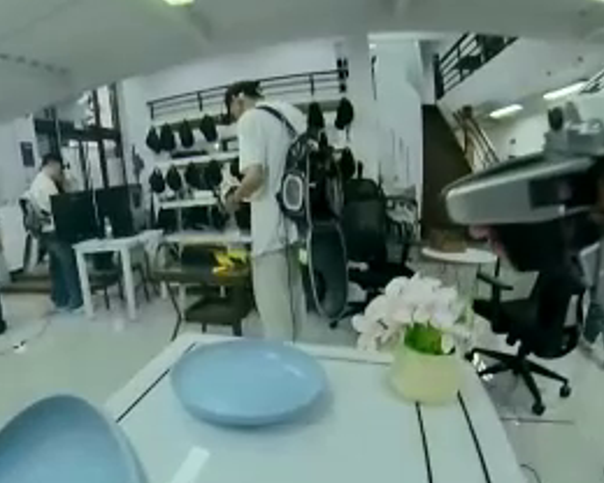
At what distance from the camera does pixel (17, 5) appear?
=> about 2.11 meters
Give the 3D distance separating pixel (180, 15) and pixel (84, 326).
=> about 3.10 meters
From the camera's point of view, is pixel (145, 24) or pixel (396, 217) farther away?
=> pixel (396, 217)
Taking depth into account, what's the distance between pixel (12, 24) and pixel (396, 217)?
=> about 4.25 meters
